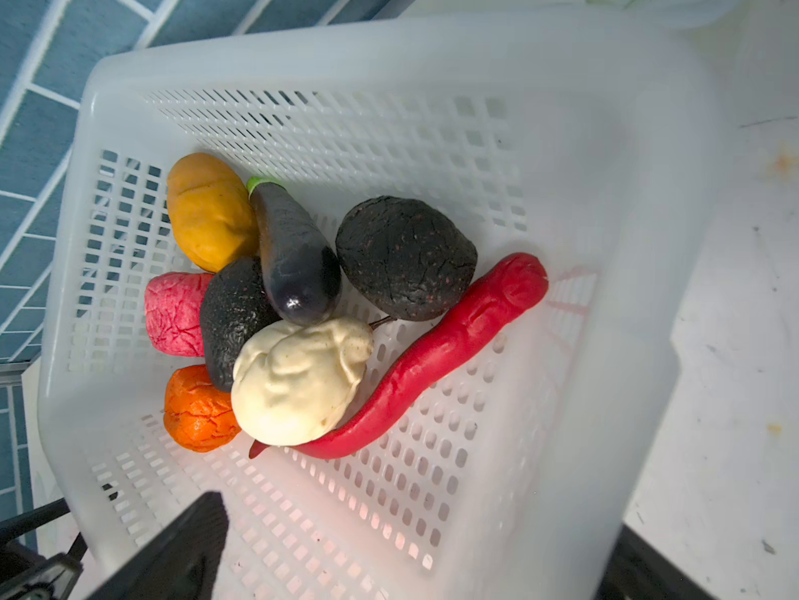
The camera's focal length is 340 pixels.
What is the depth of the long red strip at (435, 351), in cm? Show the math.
Actual size ≈ 16.8 cm
Endpoints: (312, 456), (540, 263)
Size in the image = √((540 − 312)² + (456 − 263)²) = 299 px
Distance = focal length × actual size / size in the image = 340 × 16.8 / 299 = 19.1 cm
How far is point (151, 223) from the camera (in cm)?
27.4
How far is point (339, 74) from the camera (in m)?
0.126
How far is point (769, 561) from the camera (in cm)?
14.1
